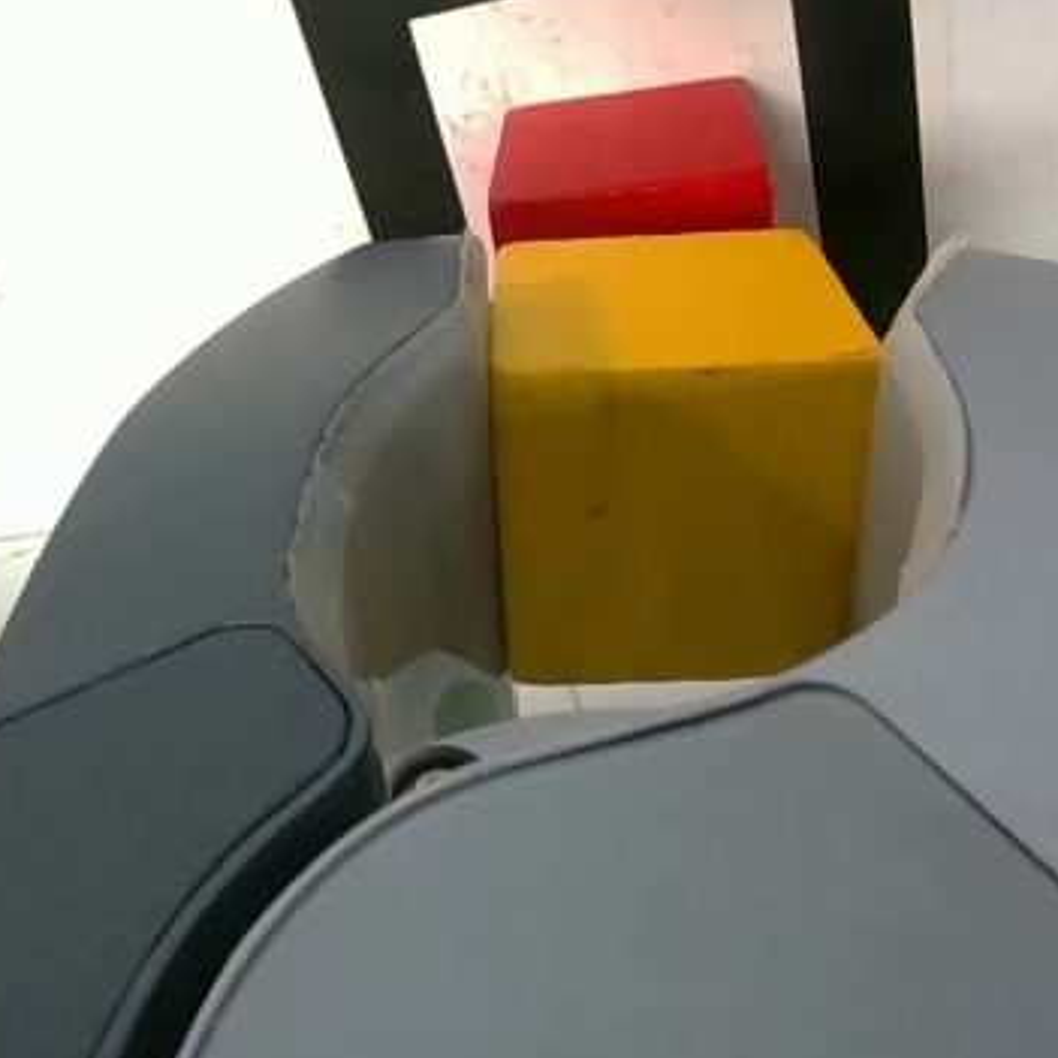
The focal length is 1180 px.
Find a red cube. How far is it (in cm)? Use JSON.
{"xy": [631, 167], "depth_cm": 17.2}
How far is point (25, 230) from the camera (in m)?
0.22
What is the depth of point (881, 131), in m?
0.20
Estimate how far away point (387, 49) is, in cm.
19.8
